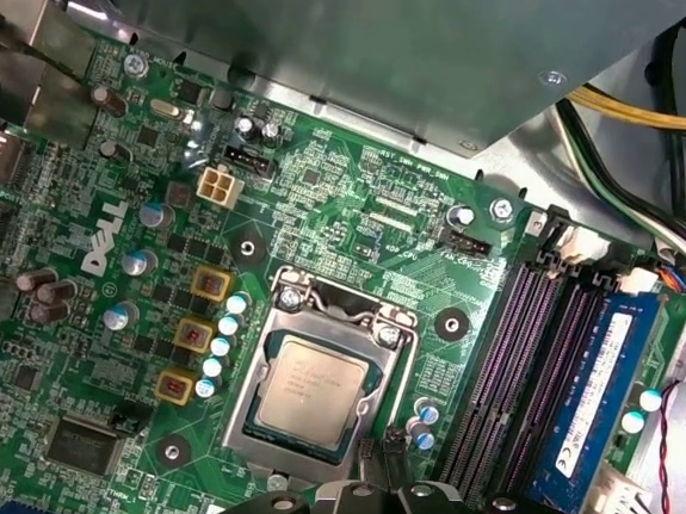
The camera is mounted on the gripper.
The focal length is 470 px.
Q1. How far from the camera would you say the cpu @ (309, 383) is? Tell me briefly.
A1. The distance from the camera to the cpu @ (309, 383) is 15.7 cm.

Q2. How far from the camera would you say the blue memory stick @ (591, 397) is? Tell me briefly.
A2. The distance from the camera to the blue memory stick @ (591, 397) is 14.4 cm.

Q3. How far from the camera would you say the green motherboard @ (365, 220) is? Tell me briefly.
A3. The distance from the camera to the green motherboard @ (365, 220) is 16.3 cm.

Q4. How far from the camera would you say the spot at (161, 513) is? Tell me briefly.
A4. The distance from the camera to the spot at (161, 513) is 16.1 cm.

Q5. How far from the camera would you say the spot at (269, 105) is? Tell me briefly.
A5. The distance from the camera to the spot at (269, 105) is 16.1 cm.

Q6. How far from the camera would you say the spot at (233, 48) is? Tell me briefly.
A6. The distance from the camera to the spot at (233, 48) is 15.2 cm.

